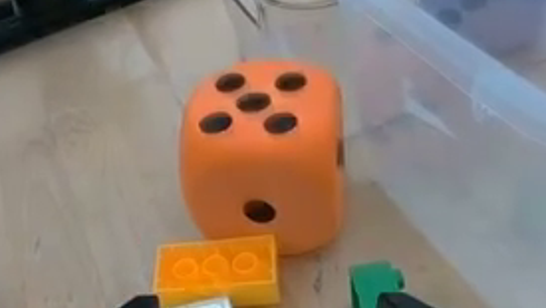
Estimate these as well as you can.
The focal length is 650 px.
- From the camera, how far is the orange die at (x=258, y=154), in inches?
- About 12.2 in
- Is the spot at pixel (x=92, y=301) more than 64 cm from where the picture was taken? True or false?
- False
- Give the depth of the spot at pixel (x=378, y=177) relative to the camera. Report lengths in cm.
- About 39.3 cm
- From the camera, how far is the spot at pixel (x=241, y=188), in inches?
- About 12.6 in
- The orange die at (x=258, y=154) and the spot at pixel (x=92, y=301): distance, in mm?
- About 134 mm
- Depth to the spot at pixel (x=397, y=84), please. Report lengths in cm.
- About 30.2 cm
